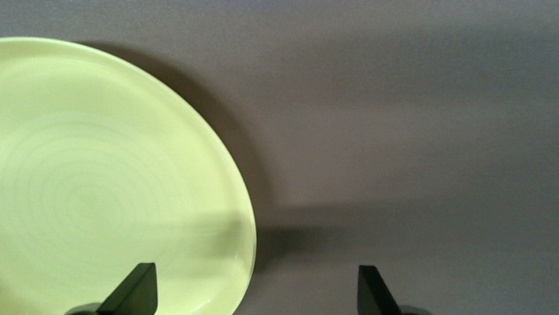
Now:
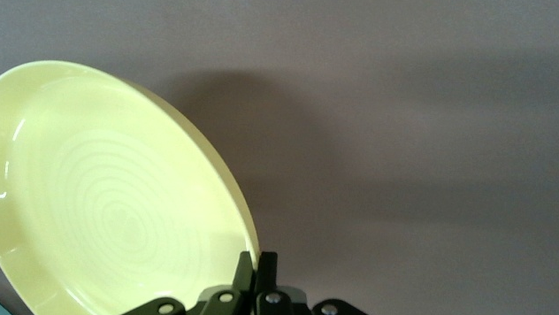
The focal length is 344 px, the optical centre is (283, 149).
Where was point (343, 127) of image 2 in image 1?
[182, 64]
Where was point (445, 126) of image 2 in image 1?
[332, 44]
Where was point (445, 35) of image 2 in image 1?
out of view
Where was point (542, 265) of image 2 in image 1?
[498, 241]
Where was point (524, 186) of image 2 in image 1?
[459, 127]
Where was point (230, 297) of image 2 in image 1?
on the gripper
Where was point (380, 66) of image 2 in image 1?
out of view
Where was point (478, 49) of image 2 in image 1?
out of view
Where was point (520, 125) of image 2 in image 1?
[441, 31]
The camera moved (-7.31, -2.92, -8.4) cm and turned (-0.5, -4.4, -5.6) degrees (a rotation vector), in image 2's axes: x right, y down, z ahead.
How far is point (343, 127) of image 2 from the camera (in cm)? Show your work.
Match in image 1: (182, 64)
Lens distortion: small
Corrected for the turn = (182, 64) rotated by (0.5, 4.4, 5.6) degrees = (219, 54)
Shift in x = 219 - 343 = -124 px
Pixels from centre = 219 - 283 = -64 px
Depth = (focal length * move right - pixels from centre * move ahead) / shift = (344 * (-7.31) - (-64) * (-8.4)) / (-124) = (-2514.64 - 537.6) / (-124) = -3052.24 / (-124) = 24.6 cm
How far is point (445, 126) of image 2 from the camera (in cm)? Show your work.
Match in image 1: (332, 44)
Lens distortion: small
Corrected for the turn = (332, 44) rotated by (0.5, 4.4, 5.6) degrees = (370, 46)
Shift in y = 46 - 126 = -80 px
Pixels from centre = 46 - 149 = -103 px
Depth = (focal length * move down - pixels from centre * move ahead) / shift = (344 * (-2.92) - (-103) * (-8.4)) / (-80) = (-1004.48 - 865.2) / (-80) = -1869.68 / (-80) = 23.4 cm
